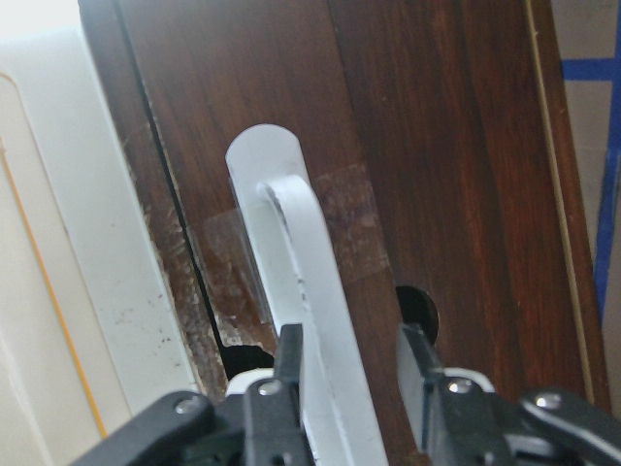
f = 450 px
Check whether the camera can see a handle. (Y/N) Y
